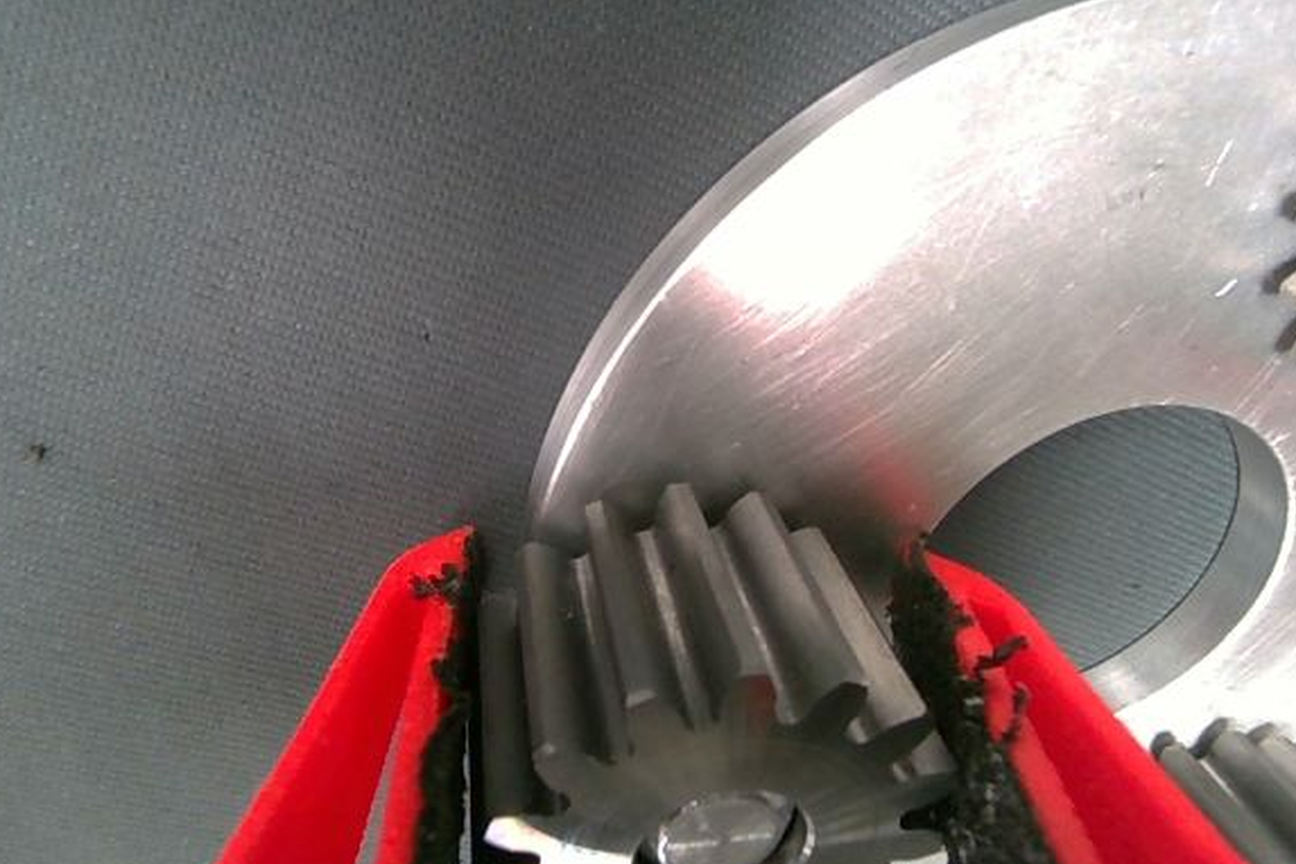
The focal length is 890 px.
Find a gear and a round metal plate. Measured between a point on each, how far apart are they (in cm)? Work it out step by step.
Gear: at (704, 718), depth ≈ 7.1 cm
Round metal plate: at (1025, 231), depth ≈ 8.4 cm
Gap in the image plane ≈ 5.3 cm
Depth gap = 8.4 − 7.1 = 1.3 cm
Distance = √(gap in the image plane² + depth gap²) = √(5.3² + 1.3²) = 5.5 cm
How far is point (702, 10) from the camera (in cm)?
7.4
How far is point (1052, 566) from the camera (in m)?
0.115
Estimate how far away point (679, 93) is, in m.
0.077
